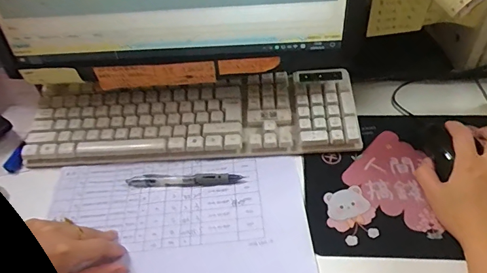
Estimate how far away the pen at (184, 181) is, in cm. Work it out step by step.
Opposite edges: (125, 180), (242, 179)
Real size across the view ~ 14.1 cm
Apparent size = sqrt((242 - 125)**2 + (180 - 179)**2) = 117 px
Focal length ~ 390 px
Distance = focal length * real size / apparent size = 390 * 14.1 / 117 = 47.0 cm
